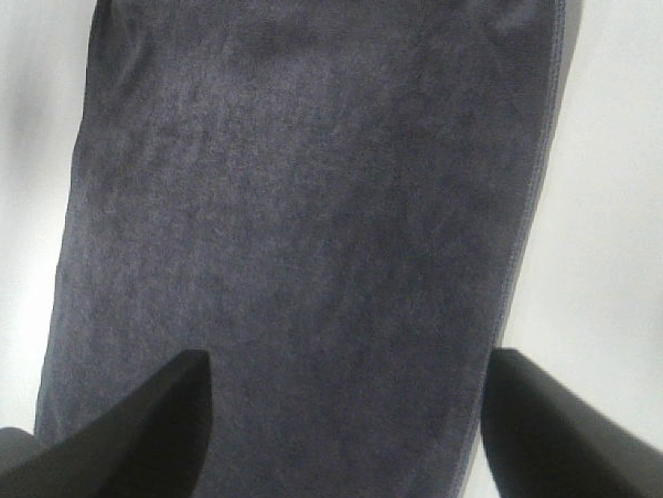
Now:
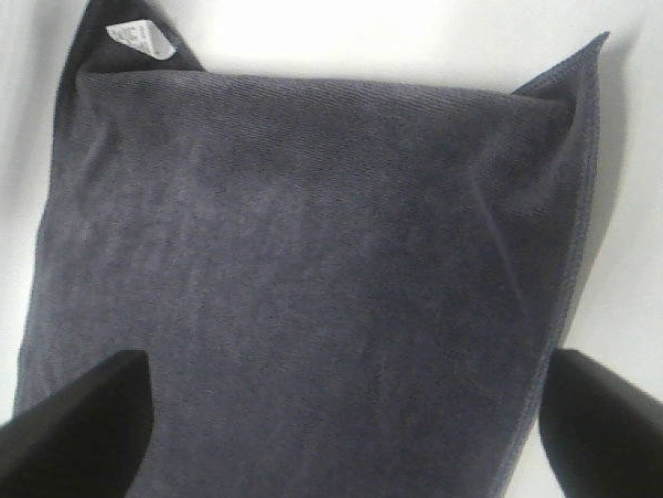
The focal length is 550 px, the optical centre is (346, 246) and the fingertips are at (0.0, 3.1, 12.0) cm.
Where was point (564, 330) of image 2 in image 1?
[553, 120]
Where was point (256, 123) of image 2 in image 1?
[284, 6]
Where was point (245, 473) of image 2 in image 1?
[291, 321]
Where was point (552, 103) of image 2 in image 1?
out of view
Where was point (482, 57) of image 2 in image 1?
out of view
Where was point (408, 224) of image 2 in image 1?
[420, 69]
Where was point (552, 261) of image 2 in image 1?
[540, 61]
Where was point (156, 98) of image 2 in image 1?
[190, 1]
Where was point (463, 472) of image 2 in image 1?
[485, 260]
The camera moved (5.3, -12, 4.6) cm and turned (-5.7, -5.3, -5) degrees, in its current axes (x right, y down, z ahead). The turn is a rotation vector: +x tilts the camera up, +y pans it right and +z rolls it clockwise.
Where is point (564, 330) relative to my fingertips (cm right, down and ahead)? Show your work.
Same point in image 1: (553, 120)
Lens distortion: small
Corrected for the turn = (553, 120) rotated by (5.7, 5.3, 5) degrees = (634, 77)
Disparity in y = 77 - 330 = -253 px
Pixels from centre = 77 - 246 = -169 px
Depth = (focal length * move down - pixels from centre * move ahead) / disparity = (550 * (-12) - (-169) * 4.6) / (-253) = (-6600 - (-777.4)) / (-253) = -5822.6 / (-253) = 23.0 cm
Right of the camera = (x - centre x) * depth / focal length = (564 - 346) * 23.0 / 550 = 9.1 cm
Down from the camera = (y - centre y) * depth / focal length = (330 - 246) * 23.0 / 550 = 3.5 cm
From the fingertips = (right, down, depth) - fingertips = (9.1, 3.5, 23.0) - (0.0, 3.1, 12.0) = (9.1, 0.4, 11.0) cm
Between the fingers? no
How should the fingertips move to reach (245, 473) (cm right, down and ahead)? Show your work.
Same point in image 1: (291, 321)
Lens distortion: small
Corrected for the turn = (291, 321) rotated by (5.7, 5.3, 5) degrees = (338, 263)
Disparity in y = 263 - 473 = -210 px
Pixels from centre = 263 - 246 = 17 px
Depth = (focal length * move down - pixels from centre * move ahead) / disparity = (550 * (-12) - 17 * 4.6) / (-210) = (-6600 - 78.2) / (-210) = -6678.2 / (-210) = 31.8 cm
Right of the camera = (x - centre x) * depth / focal length = (245 - 346) * 31.8 / 550 = -5.8 cm
Down from the camera = (y - centre y) * depth / focal length = (473 - 246) * 31.8 / 550 = 13.1 cm
From the fingertips = (right, down, depth) - fingertips = (-5.8, 13.1, 31.8) - (0.0, 3.1, 12.0) = (-5.8, 10.0, 19.8) cm
Between the fingers? no
